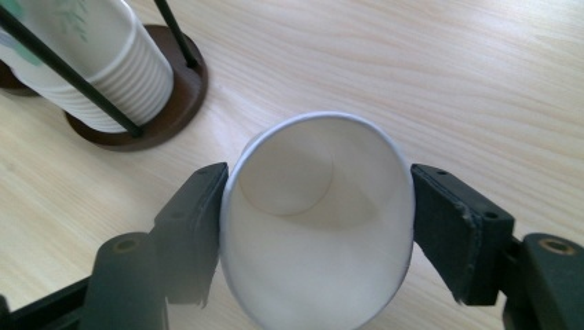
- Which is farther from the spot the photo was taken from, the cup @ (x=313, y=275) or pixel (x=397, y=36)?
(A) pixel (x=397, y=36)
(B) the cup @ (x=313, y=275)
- A
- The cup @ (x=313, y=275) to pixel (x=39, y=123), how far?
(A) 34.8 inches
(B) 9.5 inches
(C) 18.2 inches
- B
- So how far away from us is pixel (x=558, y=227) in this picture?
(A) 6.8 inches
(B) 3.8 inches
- A
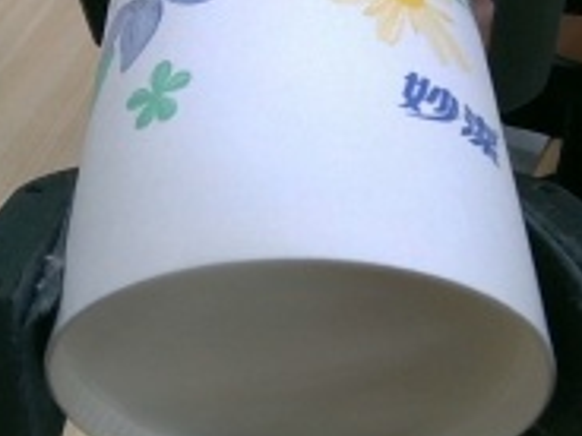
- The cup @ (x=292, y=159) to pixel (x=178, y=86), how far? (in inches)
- 0.6 inches
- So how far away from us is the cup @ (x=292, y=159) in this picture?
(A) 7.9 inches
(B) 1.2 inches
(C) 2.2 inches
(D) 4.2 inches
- C
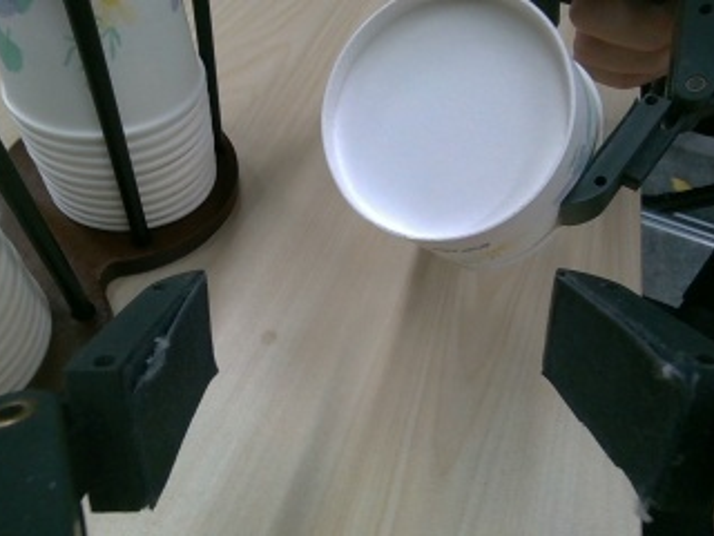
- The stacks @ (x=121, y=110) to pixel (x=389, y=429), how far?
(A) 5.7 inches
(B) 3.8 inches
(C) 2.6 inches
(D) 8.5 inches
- A
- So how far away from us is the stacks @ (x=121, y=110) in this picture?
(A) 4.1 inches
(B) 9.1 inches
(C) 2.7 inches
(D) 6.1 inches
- D
